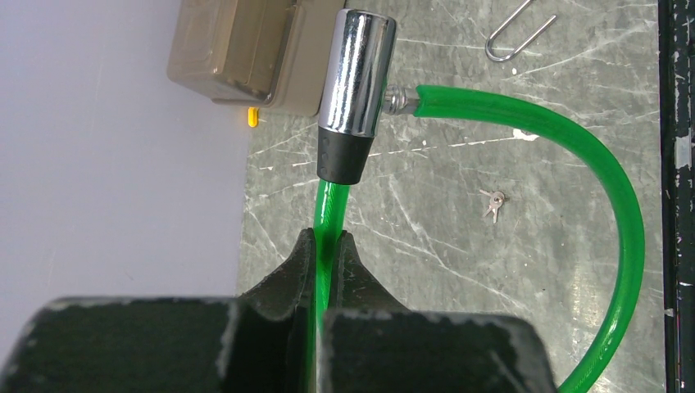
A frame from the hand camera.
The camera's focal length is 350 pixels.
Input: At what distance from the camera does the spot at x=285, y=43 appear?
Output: Maybe 57.1 centimetres.
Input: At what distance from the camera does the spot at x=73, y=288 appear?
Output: Maybe 56.8 centimetres.
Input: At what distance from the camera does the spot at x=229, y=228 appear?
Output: Maybe 77.6 centimetres.
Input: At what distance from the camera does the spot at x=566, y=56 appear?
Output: Maybe 39.7 centimetres.
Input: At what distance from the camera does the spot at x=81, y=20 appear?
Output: Maybe 57.5 centimetres.
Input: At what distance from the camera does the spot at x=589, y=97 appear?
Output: Maybe 37.7 centimetres.
